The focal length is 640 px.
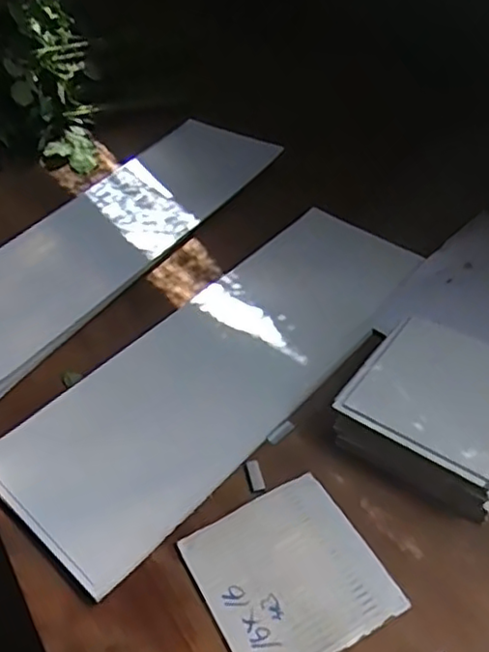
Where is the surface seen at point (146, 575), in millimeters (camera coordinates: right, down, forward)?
(-93, 234, 601)

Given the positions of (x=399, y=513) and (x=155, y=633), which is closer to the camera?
(x=155, y=633)

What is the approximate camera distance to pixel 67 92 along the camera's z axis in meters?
1.21

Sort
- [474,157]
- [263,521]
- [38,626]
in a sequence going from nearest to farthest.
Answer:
[38,626] → [263,521] → [474,157]

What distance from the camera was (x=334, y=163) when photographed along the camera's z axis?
114.0 cm

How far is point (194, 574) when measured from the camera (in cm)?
59.9

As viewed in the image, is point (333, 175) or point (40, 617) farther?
point (333, 175)

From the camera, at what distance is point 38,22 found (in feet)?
3.91

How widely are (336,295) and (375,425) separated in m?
0.25

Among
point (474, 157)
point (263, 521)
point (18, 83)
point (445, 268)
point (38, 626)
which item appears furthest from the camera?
point (18, 83)

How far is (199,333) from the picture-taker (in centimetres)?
80.8

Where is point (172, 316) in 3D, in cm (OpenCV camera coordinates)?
(-9.6, -1.3, 83.9)

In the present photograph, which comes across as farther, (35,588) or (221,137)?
(221,137)

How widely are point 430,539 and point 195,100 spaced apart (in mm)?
890

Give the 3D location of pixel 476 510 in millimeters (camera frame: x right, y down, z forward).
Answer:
(222, 176, 628)

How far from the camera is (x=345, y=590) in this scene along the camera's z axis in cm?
58.3

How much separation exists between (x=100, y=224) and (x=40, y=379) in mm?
294

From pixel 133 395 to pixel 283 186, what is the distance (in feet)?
1.61

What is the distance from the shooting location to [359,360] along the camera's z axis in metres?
0.73

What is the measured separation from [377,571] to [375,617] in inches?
1.58

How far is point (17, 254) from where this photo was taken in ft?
3.02

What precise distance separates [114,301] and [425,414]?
43.6cm

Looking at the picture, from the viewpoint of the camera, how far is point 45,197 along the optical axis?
3.648 feet
